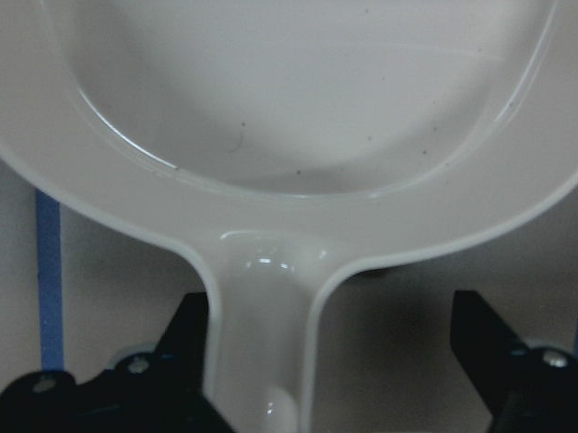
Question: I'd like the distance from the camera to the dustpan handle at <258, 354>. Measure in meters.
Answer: Its depth is about 0.143 m.

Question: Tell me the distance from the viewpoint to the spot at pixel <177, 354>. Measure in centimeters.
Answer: Roughly 10.6 cm from the viewpoint.

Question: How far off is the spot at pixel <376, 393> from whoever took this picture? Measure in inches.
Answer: That's 7.1 in.

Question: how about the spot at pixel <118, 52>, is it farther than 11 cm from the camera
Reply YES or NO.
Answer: YES

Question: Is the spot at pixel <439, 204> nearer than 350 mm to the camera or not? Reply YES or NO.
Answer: YES

